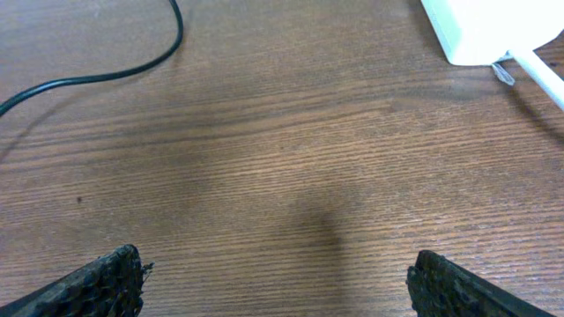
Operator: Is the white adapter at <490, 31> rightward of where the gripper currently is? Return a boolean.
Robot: True
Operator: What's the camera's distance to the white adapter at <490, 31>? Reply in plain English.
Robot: The distance from the camera to the white adapter at <490, 31> is 15.9 cm.
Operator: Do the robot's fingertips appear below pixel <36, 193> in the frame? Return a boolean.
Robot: True.
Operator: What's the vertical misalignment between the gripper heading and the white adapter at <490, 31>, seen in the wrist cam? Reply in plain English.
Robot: Looking through the wrist camera, the vertical separation between the gripper's forward line and the white adapter at <490, 31> is 7.0 cm up.
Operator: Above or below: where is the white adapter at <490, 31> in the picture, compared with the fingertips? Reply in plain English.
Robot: The white adapter at <490, 31> appears above the fingertips in the picture.
